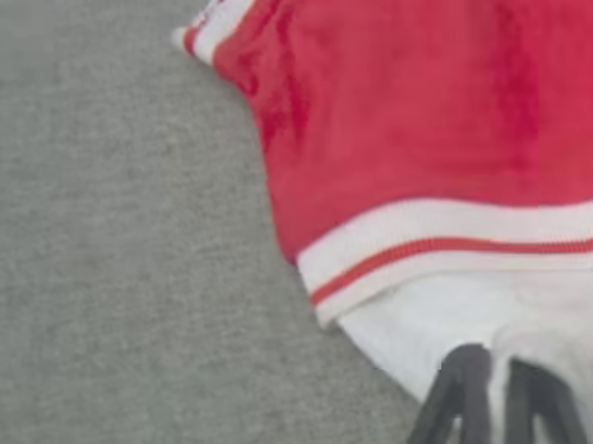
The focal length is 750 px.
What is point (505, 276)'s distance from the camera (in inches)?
6.15

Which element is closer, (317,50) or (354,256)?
(354,256)

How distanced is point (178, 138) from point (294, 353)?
0.07m

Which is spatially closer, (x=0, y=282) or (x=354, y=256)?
(x=354, y=256)

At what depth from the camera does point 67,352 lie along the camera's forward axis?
0.18m

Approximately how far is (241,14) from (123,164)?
0.05 metres

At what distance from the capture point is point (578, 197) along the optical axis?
0.536ft

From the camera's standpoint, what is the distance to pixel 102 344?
0.18m

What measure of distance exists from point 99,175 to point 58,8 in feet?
0.23

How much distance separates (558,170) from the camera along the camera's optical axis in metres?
0.17

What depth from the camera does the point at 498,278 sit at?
15.6cm

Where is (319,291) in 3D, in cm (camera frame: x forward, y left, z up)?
(17.2, -0.5, -1.5)

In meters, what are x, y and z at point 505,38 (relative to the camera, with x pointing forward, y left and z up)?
(0.196, -0.054, 0.049)

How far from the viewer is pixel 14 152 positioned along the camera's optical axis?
0.719 ft

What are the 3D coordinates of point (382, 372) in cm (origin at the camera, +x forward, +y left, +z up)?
(16.3, -1.8, -3.3)

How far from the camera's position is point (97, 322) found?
0.18m

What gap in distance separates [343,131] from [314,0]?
47mm

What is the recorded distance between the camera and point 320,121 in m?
0.19

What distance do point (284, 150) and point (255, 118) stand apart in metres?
0.01

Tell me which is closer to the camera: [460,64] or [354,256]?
[354,256]

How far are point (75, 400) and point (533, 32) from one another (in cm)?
14.2
